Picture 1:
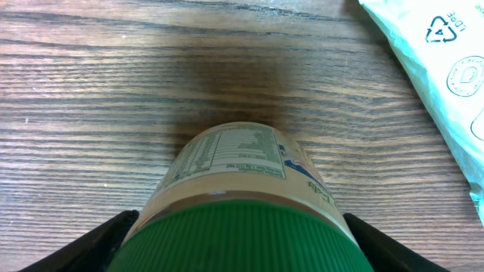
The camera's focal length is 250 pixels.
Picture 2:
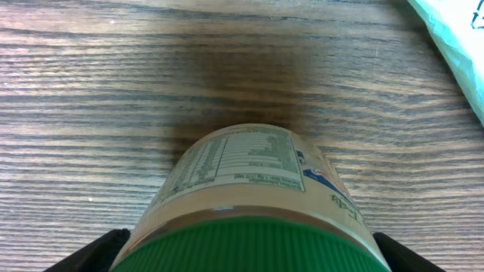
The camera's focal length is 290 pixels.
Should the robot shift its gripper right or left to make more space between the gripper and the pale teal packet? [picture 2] left
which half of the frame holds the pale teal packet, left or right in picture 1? right
